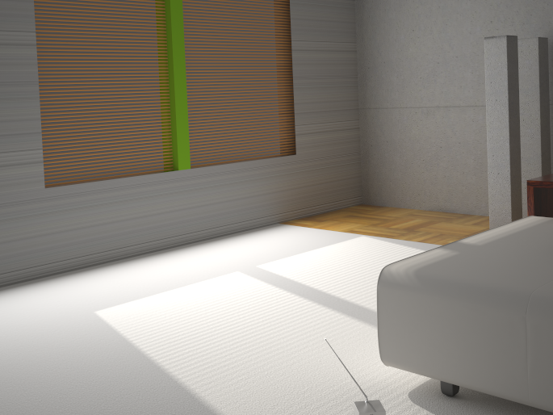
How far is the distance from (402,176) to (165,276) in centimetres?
339

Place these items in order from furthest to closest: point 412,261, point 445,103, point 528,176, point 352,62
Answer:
point 352,62 > point 445,103 > point 528,176 > point 412,261

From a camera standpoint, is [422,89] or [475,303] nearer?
[475,303]

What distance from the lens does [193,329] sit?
4078 millimetres

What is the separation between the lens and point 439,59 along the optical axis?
7215 millimetres

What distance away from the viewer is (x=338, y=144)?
7.80m

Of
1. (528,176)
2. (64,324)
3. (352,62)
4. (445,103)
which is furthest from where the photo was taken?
(352,62)

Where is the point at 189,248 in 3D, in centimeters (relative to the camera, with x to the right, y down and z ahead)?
(-75, 35, 623)

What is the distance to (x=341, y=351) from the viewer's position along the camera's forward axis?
3.65 m

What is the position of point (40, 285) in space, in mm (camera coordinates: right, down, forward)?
(-1690, 553, 5184)

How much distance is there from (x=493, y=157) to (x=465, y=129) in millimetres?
1243

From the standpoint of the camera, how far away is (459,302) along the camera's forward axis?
2.88 metres

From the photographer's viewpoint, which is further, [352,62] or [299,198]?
[352,62]

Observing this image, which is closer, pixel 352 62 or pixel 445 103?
pixel 445 103

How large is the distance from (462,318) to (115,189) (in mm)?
3594

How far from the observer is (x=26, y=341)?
4002 mm

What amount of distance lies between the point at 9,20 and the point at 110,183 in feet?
4.88

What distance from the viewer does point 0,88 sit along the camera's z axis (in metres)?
5.01

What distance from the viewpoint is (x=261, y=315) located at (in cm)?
429

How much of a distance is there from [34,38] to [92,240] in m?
1.63

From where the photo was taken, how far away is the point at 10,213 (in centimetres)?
516

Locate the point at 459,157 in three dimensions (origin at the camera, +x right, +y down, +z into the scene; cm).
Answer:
(185, -50, 724)

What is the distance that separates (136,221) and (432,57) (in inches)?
137
